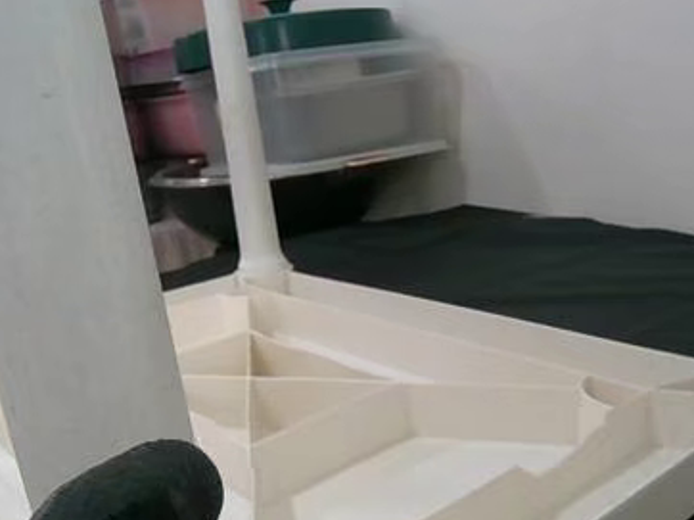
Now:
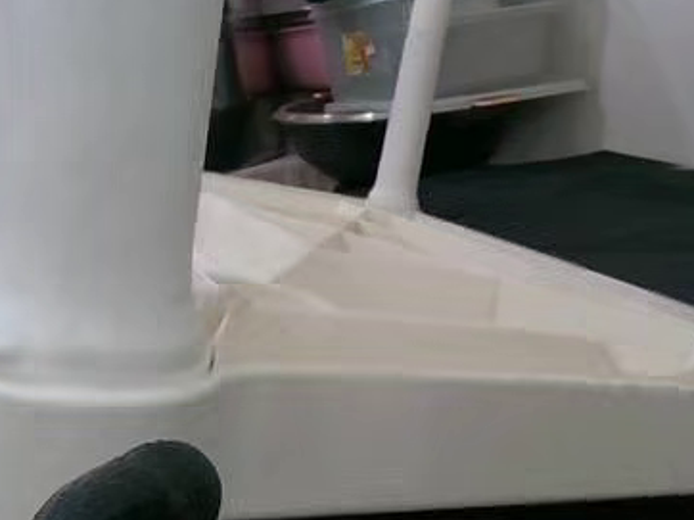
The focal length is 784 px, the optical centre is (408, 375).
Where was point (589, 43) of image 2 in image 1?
[446, 107]
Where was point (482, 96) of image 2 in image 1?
[352, 157]
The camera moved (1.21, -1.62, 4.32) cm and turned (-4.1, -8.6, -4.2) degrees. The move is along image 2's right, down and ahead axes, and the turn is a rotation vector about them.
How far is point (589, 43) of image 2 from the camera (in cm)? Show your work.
In image 1: (446, 107)
Lens distortion: small
Without the rotation = (446, 107) rotated by (4.1, 8.6, 4.2) degrees = (591, 44)
Shift in x = 591 − 589 = 2 px, too small to triangulate
Depth ≈ 100.5 cm
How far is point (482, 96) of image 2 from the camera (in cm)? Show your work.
In image 1: (352, 157)
Lens distortion: small
Without the rotation = (352, 157) rotated by (4.1, 8.6, 4.2) degrees = (489, 95)
Shift in x = 489 − 482 = 7 px, too small to triangulate
Depth ≈ 94.8 cm
